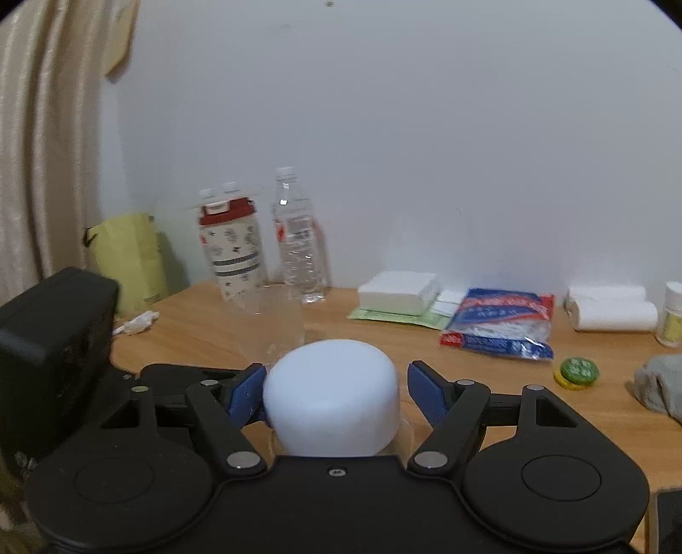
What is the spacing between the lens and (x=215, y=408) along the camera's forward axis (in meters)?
0.08

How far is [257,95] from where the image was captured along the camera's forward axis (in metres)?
0.49

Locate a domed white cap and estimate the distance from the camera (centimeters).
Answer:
(333,396), 10.9 centimeters

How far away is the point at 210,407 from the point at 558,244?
0.42 meters

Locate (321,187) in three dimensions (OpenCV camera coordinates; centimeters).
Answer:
(-2.9, -17.9, 49.7)

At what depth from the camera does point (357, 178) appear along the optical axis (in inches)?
18.05

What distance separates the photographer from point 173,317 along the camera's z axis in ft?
1.76

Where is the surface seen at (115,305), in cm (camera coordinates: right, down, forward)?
(-10.4, 0.4, 12.0)

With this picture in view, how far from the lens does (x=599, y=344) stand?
0.26 metres

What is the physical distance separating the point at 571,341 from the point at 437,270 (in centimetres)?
22.1

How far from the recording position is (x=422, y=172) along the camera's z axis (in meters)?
0.40

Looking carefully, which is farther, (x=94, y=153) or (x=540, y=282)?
(x=94, y=153)

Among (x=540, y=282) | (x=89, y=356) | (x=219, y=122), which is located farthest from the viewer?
(x=219, y=122)

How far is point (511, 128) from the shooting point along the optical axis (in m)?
0.32

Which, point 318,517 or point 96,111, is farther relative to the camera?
point 96,111

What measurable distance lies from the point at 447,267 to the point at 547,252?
0.484 feet

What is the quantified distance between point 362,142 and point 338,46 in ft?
0.57

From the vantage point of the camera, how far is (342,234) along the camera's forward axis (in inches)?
20.09

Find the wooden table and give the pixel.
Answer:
(490, 383)
